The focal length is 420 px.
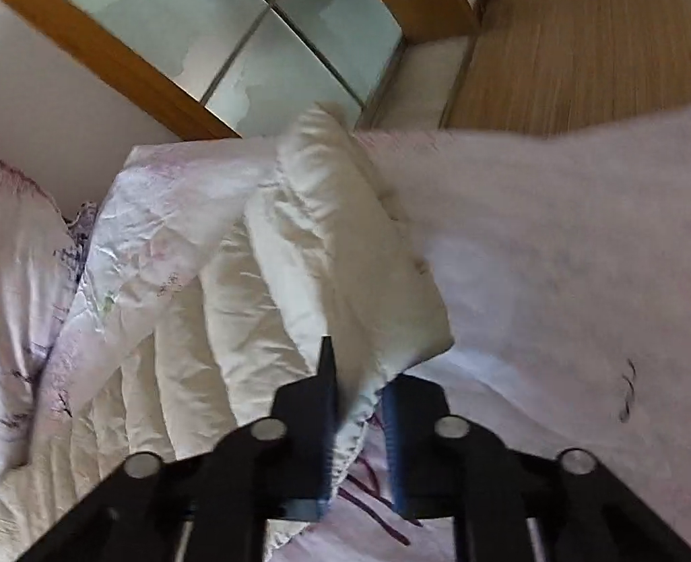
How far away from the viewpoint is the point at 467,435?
0.077 m

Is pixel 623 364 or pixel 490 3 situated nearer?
pixel 623 364

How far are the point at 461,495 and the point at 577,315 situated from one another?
0.109m

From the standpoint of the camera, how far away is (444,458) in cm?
7.5

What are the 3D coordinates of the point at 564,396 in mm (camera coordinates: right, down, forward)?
(80, 44, 134)

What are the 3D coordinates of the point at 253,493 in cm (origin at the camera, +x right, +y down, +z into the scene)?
(-1.6, 3.7, 6.5)

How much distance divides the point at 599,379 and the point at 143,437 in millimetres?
229

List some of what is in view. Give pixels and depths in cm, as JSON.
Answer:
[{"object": "bed sheet", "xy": [594, 280], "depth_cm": 14.5}]

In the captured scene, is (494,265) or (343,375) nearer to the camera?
(343,375)

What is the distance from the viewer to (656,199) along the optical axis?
0.139 m

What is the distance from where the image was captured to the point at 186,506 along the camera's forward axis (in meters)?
0.069

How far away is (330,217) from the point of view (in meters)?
0.128

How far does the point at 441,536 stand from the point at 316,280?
4.20 inches

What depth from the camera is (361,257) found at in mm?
120

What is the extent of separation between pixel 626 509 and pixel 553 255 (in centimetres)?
12.6

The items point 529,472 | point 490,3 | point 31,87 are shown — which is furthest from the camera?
point 490,3

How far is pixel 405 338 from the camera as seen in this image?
10.9cm

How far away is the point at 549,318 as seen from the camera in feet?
0.493
